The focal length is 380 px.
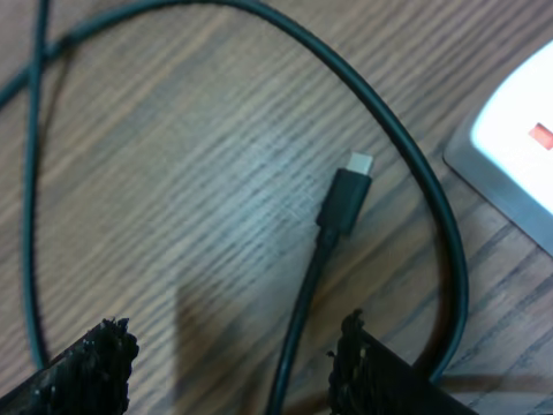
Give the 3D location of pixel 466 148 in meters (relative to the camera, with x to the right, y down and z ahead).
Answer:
(0.052, -0.017, 0.110)

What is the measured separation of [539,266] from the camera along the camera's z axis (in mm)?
124

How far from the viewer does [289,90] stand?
13.8 cm

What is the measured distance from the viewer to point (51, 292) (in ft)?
0.468

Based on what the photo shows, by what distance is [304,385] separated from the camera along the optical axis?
0.421 ft

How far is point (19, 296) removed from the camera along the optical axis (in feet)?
0.472

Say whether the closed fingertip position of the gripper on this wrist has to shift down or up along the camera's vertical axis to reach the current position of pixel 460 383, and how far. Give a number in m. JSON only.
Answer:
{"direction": "down", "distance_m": 0.021}

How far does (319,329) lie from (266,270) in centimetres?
2.7

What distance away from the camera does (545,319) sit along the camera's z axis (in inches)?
4.82

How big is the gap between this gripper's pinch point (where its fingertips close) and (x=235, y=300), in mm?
40

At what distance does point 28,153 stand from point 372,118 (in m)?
0.138

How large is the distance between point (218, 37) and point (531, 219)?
12.1cm

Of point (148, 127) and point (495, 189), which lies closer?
point (495, 189)

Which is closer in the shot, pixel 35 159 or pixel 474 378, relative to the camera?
pixel 474 378

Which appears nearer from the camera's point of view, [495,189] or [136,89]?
[495,189]

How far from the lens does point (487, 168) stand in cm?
10.8

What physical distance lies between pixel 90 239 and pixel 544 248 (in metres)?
0.157

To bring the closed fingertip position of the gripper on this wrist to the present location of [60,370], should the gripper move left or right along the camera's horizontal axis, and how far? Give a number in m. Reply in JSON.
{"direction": "left", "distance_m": 0.028}

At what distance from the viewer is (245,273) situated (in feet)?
0.440

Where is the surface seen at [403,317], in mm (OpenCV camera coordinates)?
(41, 36, 127)

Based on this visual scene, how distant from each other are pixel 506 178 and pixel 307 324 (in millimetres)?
74

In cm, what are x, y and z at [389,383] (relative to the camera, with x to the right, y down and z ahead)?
(2.0, 3.1, 6.8)

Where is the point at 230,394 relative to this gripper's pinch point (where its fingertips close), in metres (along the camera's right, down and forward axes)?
(-0.006, 0.032, 0.036)

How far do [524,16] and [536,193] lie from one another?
68 millimetres

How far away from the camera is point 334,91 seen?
0.447 ft
